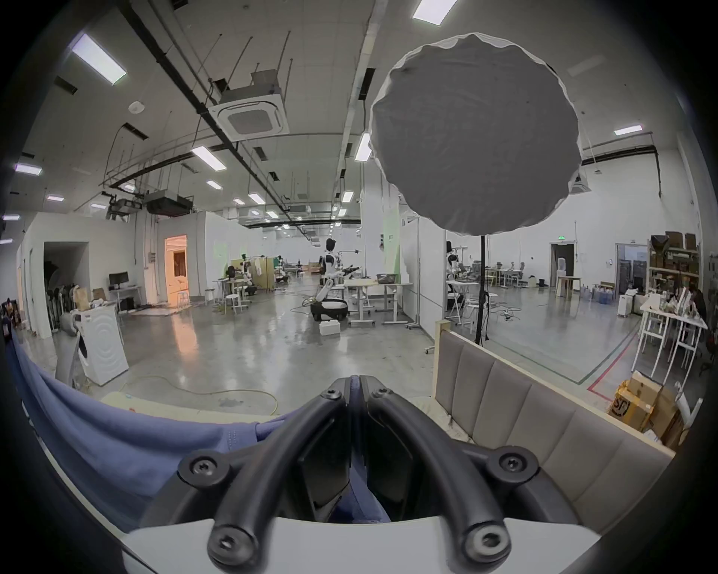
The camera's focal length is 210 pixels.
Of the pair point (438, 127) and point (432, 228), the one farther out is point (432, 228).
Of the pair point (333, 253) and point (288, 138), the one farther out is point (288, 138).
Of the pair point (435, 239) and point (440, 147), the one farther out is point (435, 239).
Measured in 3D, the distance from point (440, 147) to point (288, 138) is 6.7 metres.
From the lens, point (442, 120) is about 0.5 metres away.
